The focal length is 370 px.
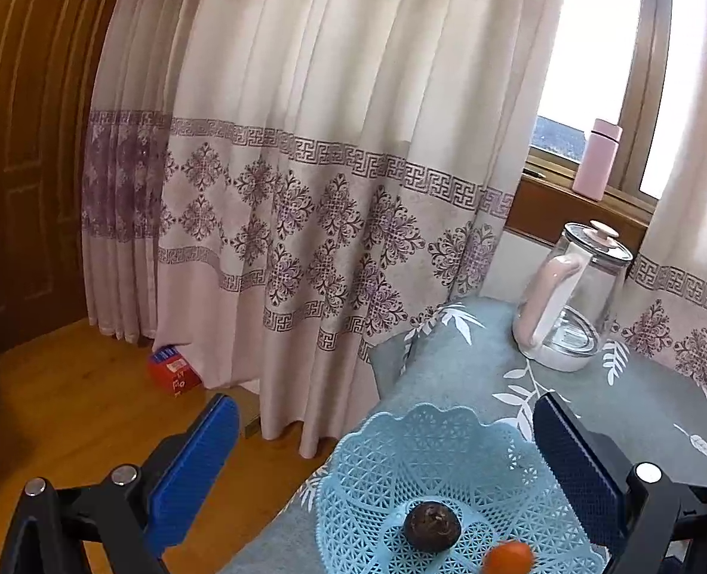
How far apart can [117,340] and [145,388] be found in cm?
32.4

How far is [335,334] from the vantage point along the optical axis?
847 mm

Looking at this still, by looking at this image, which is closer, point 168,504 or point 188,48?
point 168,504

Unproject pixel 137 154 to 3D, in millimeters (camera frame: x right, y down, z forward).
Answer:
(-744, -449, 1041)

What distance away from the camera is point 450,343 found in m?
0.459

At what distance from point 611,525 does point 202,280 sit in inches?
46.89

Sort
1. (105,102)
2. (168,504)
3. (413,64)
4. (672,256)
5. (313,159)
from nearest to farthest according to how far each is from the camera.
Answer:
(168,504)
(672,256)
(413,64)
(313,159)
(105,102)

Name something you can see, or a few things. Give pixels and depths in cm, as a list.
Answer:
- light blue lattice basket [387,440]: 26.5 cm
- small orange fruit [508,561]: 17.9 cm
- pink handle [547,294]: 39.9 cm
- dark brown round fruit [432,526]: 21.2 cm

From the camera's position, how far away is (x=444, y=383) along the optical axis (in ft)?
1.272

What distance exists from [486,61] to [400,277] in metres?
0.458

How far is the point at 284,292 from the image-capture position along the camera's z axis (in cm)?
84.5

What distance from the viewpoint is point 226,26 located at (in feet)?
2.617

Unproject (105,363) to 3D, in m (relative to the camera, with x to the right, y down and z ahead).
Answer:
(-0.996, 0.293, 1.201)

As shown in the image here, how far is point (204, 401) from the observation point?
1.185 meters

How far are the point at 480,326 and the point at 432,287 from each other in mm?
205

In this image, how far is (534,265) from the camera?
2.220 feet

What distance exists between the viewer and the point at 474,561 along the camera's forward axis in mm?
209

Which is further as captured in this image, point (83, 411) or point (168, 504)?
point (83, 411)
